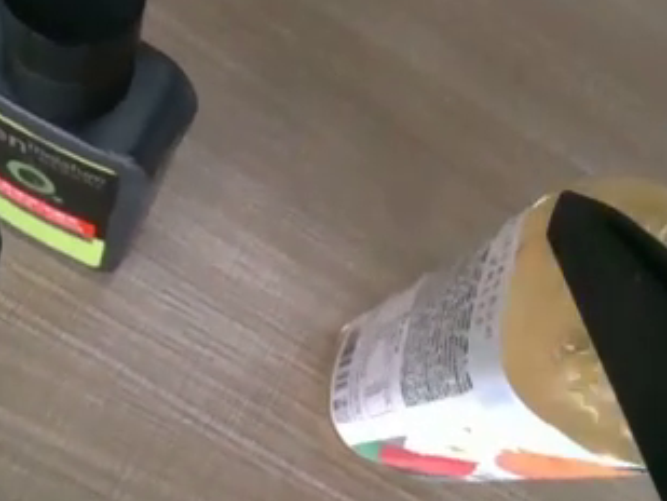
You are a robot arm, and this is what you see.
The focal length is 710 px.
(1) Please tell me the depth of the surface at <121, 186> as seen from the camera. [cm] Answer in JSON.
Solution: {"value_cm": 17.8}
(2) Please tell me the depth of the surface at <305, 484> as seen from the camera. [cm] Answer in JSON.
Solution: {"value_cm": 26.3}
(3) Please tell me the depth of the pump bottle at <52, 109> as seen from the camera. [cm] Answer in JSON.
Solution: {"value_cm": 15.6}
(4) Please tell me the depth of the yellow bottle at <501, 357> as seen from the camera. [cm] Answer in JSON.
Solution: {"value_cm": 16.1}
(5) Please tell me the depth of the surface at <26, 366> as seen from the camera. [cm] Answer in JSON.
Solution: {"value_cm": 23.5}
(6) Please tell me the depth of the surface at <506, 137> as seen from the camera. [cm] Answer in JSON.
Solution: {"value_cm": 34.8}
